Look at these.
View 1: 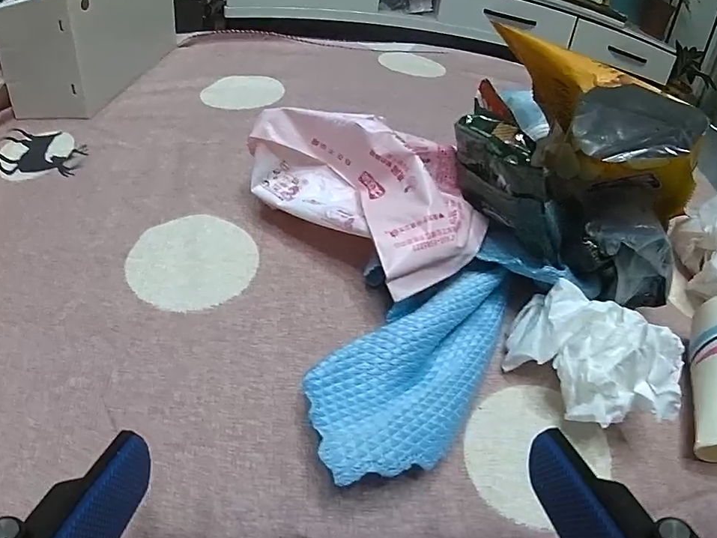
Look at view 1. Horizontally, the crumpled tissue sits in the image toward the right.
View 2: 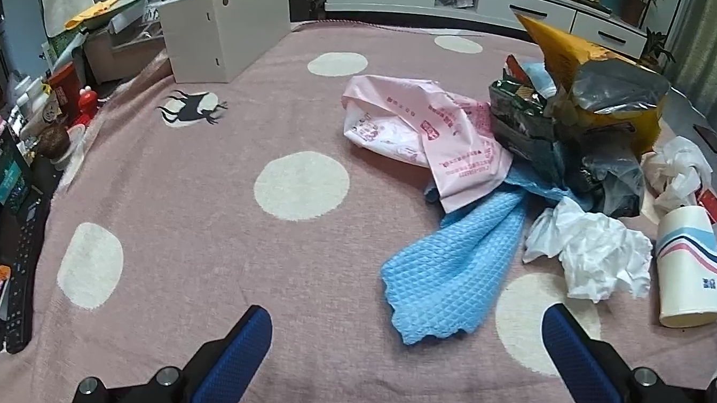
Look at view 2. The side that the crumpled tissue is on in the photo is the right.
